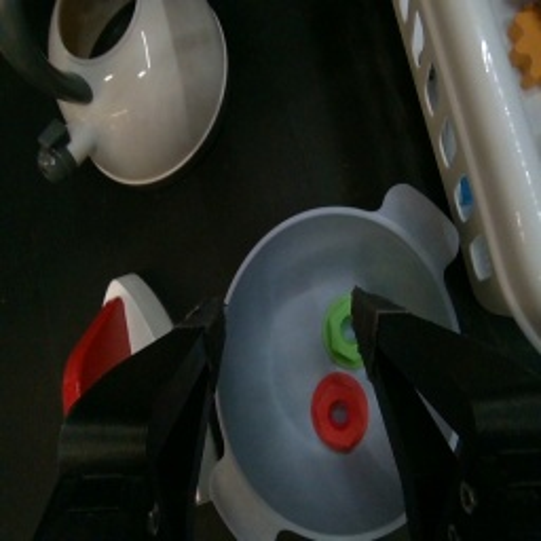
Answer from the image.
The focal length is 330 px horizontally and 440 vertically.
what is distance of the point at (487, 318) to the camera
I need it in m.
Depth: 0.215 m.

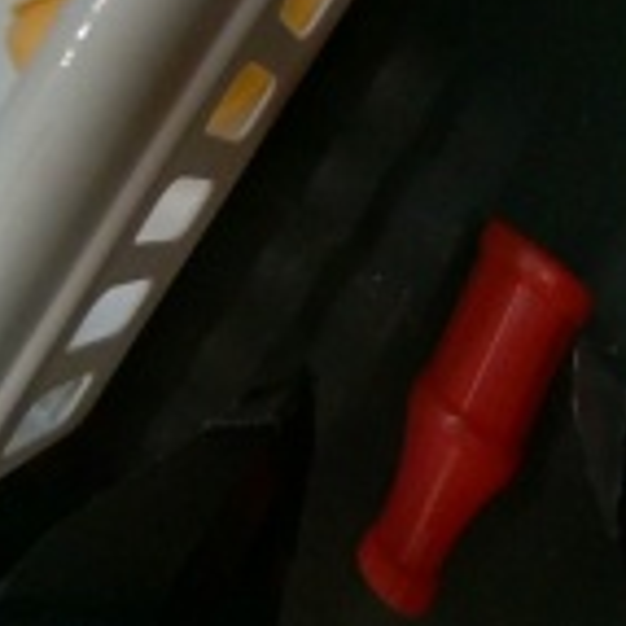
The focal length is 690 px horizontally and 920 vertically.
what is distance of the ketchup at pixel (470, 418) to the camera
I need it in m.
Depth: 0.137 m.

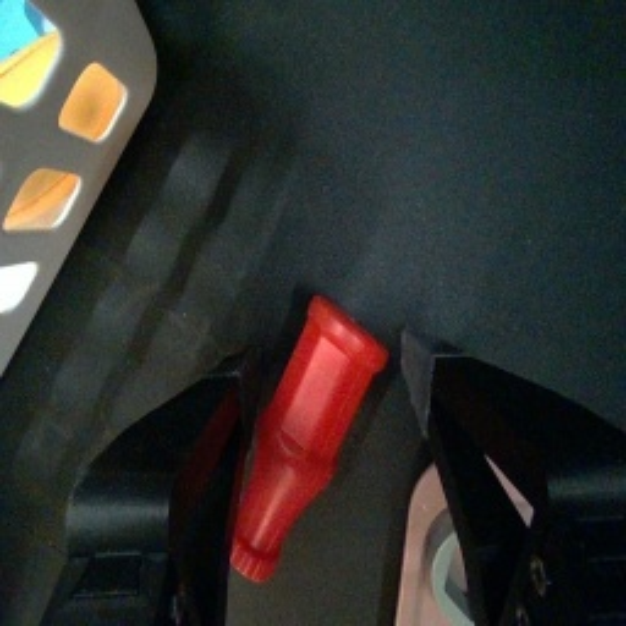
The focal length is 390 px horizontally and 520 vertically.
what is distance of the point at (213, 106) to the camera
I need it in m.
Depth: 0.113 m.

